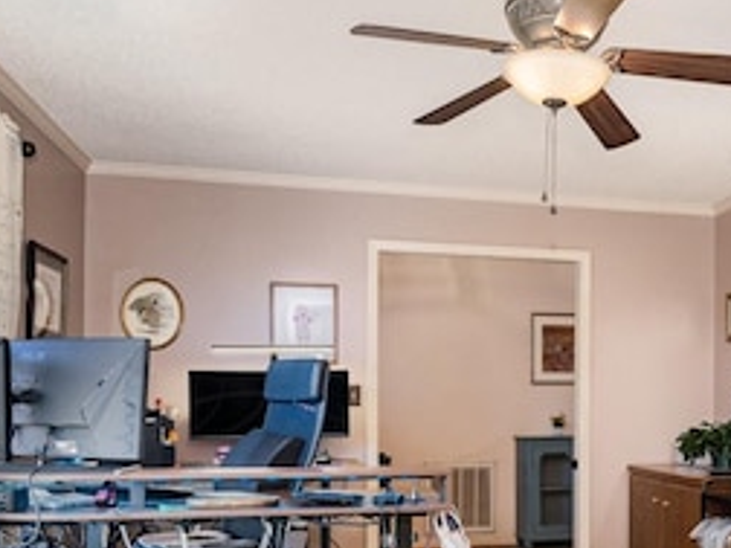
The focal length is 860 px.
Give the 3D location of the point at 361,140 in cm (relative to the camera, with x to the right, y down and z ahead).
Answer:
(2, -66, 462)

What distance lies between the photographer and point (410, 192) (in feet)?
17.9

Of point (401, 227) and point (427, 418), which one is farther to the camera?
point (427, 418)

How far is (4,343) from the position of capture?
3.15m

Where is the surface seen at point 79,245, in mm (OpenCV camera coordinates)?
(-1510, -120, 5304)

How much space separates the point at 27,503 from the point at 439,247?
291cm

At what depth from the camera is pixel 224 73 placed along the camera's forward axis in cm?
386

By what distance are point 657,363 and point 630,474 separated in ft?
2.49

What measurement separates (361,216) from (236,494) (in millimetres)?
2440

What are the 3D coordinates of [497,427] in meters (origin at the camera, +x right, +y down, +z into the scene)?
(1.11, 1.29, 7.09)

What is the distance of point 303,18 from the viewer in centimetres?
324

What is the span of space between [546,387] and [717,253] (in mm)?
2176

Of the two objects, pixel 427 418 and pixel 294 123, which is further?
pixel 427 418

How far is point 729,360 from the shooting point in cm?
515

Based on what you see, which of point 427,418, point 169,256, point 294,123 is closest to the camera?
point 294,123

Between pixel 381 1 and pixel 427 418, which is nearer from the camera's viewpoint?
pixel 381 1

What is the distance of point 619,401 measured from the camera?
5.34m

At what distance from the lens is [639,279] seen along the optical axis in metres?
5.47

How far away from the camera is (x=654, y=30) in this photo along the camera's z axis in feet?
9.83

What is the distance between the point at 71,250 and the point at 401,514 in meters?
2.80

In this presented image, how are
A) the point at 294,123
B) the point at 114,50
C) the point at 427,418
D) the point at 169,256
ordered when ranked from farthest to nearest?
the point at 427,418 > the point at 169,256 > the point at 294,123 > the point at 114,50

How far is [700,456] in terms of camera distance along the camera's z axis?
4.76m

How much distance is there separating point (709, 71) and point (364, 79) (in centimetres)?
164
